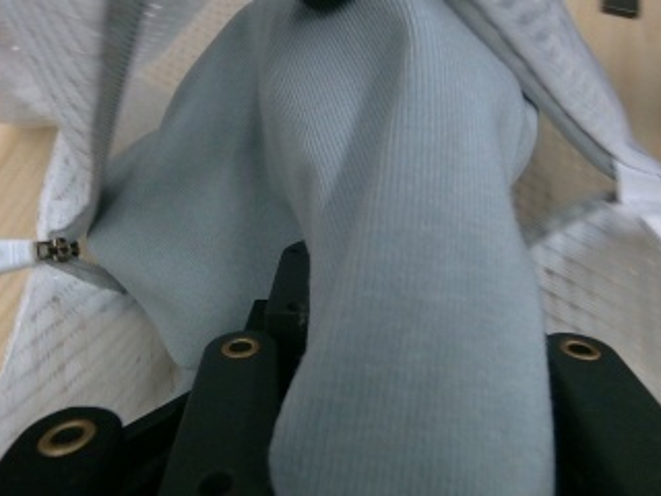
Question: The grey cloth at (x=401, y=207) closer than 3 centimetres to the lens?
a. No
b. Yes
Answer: a

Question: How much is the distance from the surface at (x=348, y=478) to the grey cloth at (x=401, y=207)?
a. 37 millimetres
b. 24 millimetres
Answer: a

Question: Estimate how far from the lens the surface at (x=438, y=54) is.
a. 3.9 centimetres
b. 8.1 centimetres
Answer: b

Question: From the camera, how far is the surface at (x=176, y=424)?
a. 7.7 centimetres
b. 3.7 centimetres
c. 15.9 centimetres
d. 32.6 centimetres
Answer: a

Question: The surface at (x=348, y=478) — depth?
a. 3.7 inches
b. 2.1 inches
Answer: b

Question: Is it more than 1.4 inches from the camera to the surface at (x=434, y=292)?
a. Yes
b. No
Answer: a

